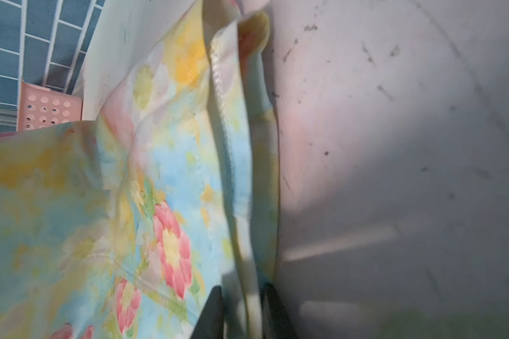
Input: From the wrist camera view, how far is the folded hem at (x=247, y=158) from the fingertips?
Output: Straight-line range from the fingertips to the folded hem at (x=247, y=158): 52 mm.
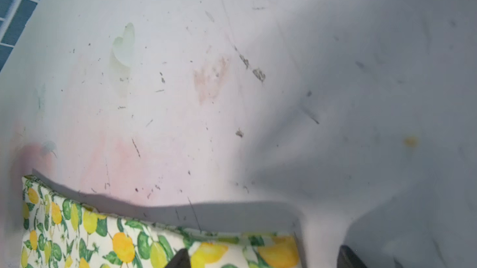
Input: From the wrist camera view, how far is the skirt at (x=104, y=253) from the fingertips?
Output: Straight-line range from the fingertips to the skirt at (x=104, y=253): 160 mm.
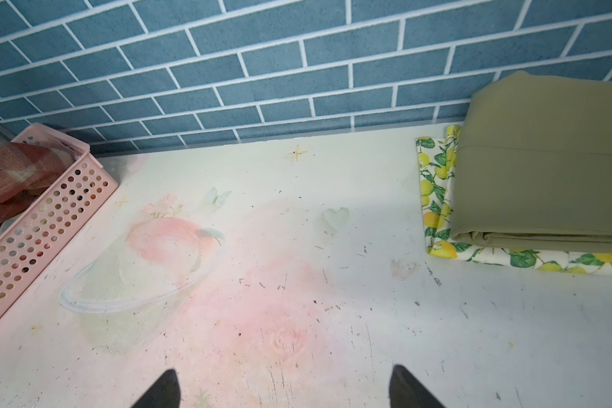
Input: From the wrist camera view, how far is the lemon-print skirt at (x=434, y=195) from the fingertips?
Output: Straight-line range from the fingertips to the lemon-print skirt at (x=434, y=195): 321 mm.
